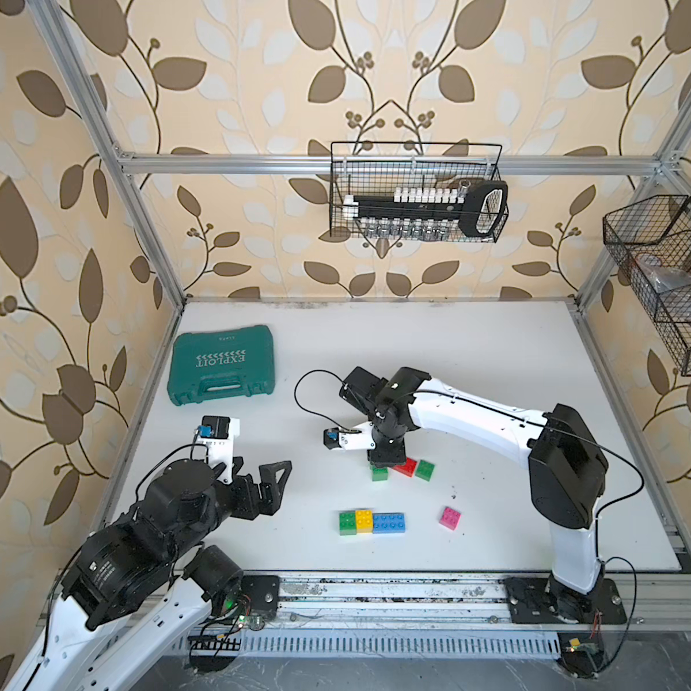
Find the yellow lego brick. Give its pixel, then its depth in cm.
(364, 517), 81.6 cm
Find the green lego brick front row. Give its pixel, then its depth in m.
(347, 520), 0.814 m
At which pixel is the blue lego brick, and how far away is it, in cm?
(381, 522), 83.0 cm
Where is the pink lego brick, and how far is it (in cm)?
(450, 518), 83.0 cm
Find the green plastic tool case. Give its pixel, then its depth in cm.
(240, 362), 103.2 cm
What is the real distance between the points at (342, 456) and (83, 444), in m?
0.531
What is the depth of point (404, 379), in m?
0.637
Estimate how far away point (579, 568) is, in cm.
60.5
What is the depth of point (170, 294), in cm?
122.2
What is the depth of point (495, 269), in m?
1.187
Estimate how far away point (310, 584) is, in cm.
78.0
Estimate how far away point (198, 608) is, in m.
0.621
